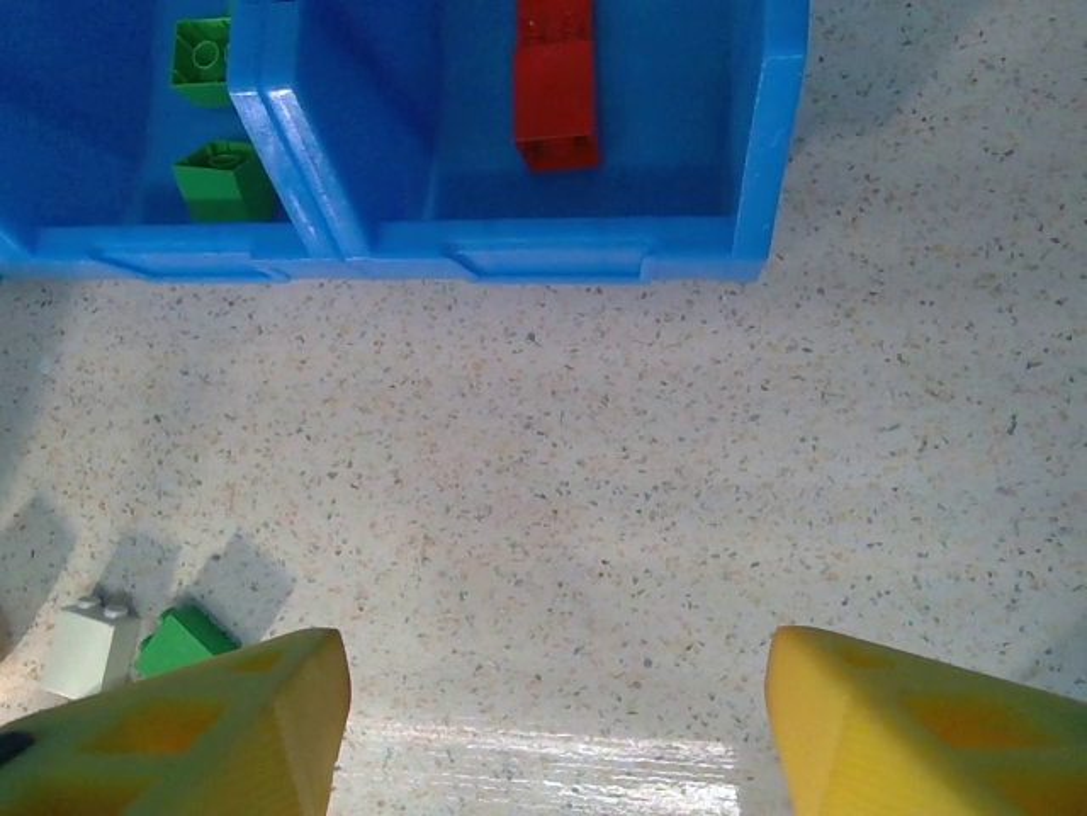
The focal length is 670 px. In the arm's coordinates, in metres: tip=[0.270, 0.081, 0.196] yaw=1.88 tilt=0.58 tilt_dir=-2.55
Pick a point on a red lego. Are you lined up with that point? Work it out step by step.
Red lego: pixel (552, 58)
Going straight down, the gripper lands at: (634, 539)
Error right in the image ≈ -0.025 m
Error up in the image ≈ 0.188 m
Image right, in the arm's axes = (cos(yaw), sin(yaw)) = (cos(1.88), sin(1.88)) = (-0.304, 0.953)
Image up, in the arm's axes = (-sin(yaw), cos(yaw)) = (-0.953, -0.304)
Move = error right × image right + error up × image up = -0.025 × (-0.304, 0.953) + 0.188 × (-0.953, -0.304) = (-0.172, -0.081) m
New position = tip + move = (0.270, 0.081) + (-0.172, -0.081) = (0.098, 0.000) m
Distance to move = √((-0.172)² + (-0.081)²) = 0.190 m
Lined up (within 0.02 m)? 0.190 ≥ 0.02, so no
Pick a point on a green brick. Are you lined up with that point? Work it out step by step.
Green brick: pixel (187, 638)
Going straight down, the gripper lands at: (634, 539)
Error right in the image ≈ -0.199 m
Error up in the image ≈ -0.045 m
Image right, in the arm's axes = (cos(yaw), sin(yaw)) = (cos(1.88), sin(1.88)) = (-0.304, 0.953)
Image up, in the arm's axes = (-sin(yaw), cos(yaw)) = (-0.953, -0.304)
Move = error right × image right + error up × image up = -0.199 × (-0.304, 0.953) + (-0.045) × (-0.953, -0.304) = (0.103, -0.176) m
New position = tip + move = (0.270, 0.081) + (0.103, -0.176) = (0.373, -0.095) m
Distance to move = √(0.103² + (-0.176)²) = 0.204 m
Lined up (within 0.02 m)? 0.204 ≥ 0.02, so no
